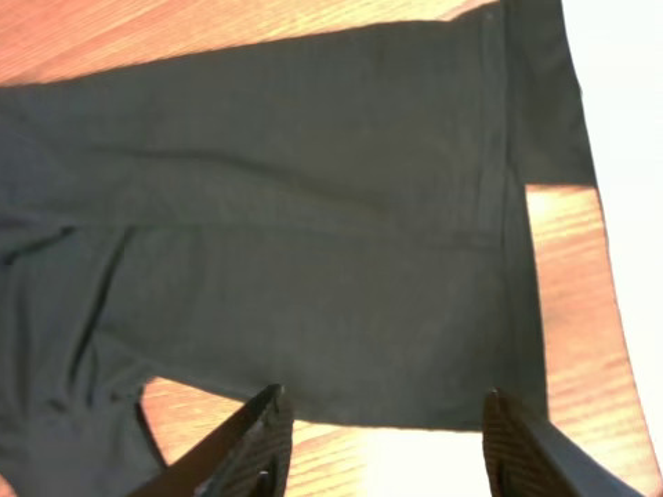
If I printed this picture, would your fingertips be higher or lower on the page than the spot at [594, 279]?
lower
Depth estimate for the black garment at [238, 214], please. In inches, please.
15.0 in
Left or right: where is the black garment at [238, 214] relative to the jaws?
left
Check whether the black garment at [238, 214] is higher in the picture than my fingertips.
yes
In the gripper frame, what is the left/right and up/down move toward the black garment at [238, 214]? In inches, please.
5.0 in to the left; 2.5 in down
